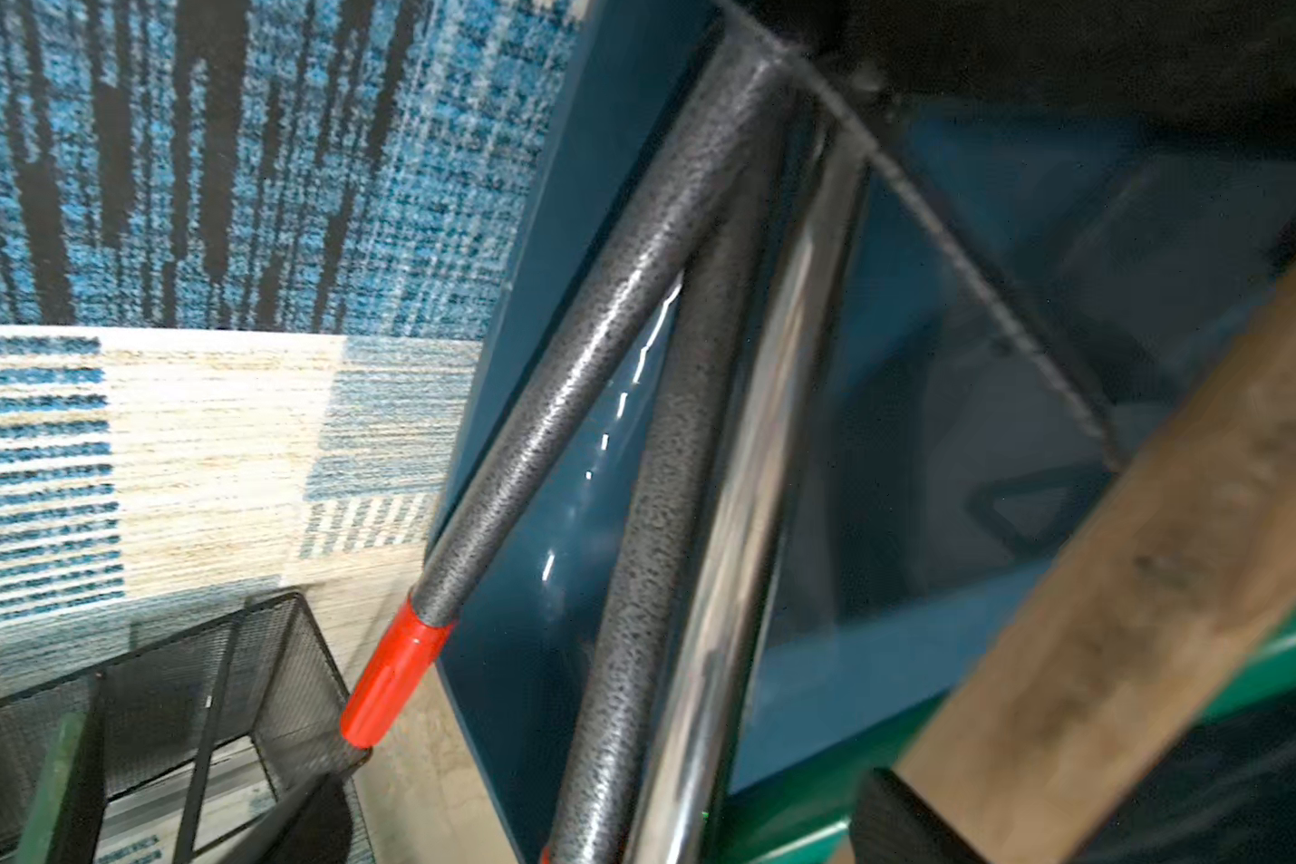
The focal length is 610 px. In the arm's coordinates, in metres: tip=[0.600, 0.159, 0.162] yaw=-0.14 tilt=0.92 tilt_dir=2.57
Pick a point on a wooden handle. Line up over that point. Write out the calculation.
Wooden handle: pixel (1271, 470)
Spot straight below the gripper: (959, 612)
Offset right in the picture ≈ 0.062 m
Offset up in the picture ≈ 0.050 m
Picture right, in the arm's axes = (cos(yaw), sin(yaw)) = (cos(-0.14), sin(-0.14)) = (0.990, -0.140)
Picture up, in the arm's axes = (-sin(yaw), cos(yaw)) = (0.140, 0.990)
Move = offset right × picture right + offset up × picture up = 0.062 × (0.990, -0.140) + 0.050 × (0.140, 0.990) = (0.068, 0.041) m
Goal = tip + move = (0.600, 0.159) + (0.068, 0.041) = (0.668, 0.200) m
Distance to move = √(0.068² + 0.041²) = 0.079 m
Lined up already (within 0.02 m)? 0.079 ≥ 0.02, so no
